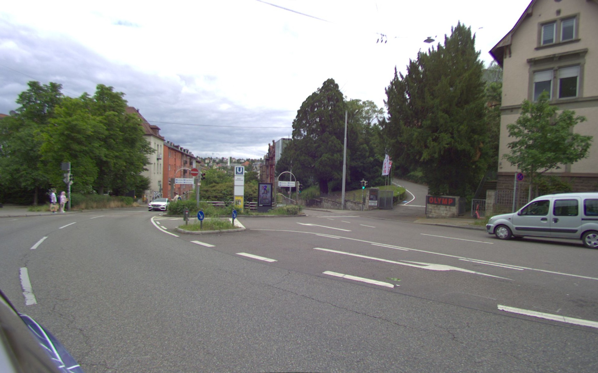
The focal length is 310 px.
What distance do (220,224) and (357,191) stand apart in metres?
41.1

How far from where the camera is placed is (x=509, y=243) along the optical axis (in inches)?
415

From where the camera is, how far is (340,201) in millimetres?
44970

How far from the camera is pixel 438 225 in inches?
726

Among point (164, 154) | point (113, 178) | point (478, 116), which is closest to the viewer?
point (478, 116)

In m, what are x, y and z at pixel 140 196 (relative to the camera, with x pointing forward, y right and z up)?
(52.06, -25.73, -1.79)

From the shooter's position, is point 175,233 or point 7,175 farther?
point 7,175

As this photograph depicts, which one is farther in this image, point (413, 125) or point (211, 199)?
point (211, 199)

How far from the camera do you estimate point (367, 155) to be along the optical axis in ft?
169

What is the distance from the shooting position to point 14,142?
124 feet

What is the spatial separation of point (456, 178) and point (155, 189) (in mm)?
52724

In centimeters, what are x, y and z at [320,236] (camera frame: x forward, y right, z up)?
(1190, 101, -188)

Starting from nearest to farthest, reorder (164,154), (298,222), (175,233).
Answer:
(175,233) → (298,222) → (164,154)

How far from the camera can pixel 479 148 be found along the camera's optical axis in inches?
824

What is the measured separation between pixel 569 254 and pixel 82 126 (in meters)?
31.5

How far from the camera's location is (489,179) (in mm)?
28211

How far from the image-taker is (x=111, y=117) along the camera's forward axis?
104 feet

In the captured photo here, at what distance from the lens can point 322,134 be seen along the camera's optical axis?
52.3 m

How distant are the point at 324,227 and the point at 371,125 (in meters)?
41.5

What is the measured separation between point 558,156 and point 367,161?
131 ft

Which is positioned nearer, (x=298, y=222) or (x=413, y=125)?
(x=298, y=222)

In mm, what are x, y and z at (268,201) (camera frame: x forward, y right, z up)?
(25720, -2184, -1297)

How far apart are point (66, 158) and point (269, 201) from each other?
1763 cm
